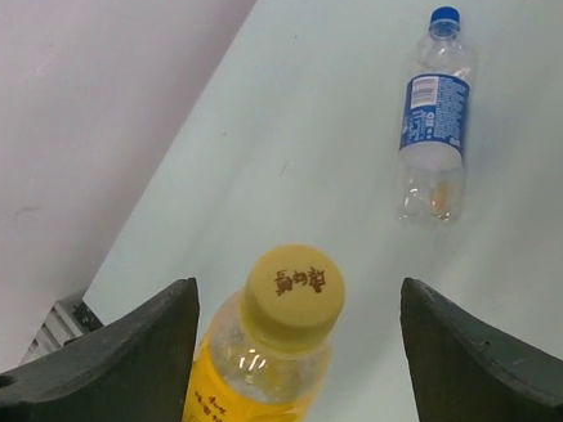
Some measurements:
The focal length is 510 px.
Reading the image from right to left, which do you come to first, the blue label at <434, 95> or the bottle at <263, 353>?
the blue label

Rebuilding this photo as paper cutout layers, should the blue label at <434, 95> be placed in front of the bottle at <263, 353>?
no

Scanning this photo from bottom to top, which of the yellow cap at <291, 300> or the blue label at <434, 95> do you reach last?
the blue label

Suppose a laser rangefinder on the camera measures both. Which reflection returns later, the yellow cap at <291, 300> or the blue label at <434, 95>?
the blue label

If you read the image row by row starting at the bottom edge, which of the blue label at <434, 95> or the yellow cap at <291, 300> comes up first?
the yellow cap

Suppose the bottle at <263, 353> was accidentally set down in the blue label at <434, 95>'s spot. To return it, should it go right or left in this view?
left

